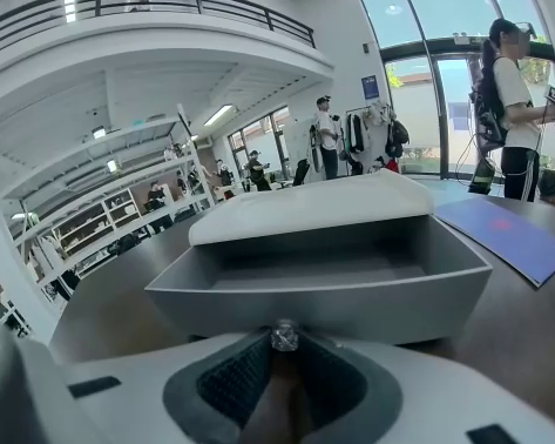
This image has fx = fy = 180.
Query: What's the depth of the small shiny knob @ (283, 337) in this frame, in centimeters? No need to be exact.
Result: Approximately 10 cm
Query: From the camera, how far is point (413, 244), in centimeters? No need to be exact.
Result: Approximately 16 cm
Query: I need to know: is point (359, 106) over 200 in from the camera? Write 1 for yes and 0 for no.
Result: 0
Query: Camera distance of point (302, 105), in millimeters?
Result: Approximately 4004 mm
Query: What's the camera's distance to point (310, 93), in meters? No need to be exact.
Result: Approximately 3.74 m
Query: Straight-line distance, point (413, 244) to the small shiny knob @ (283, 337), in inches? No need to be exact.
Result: Approximately 6 in
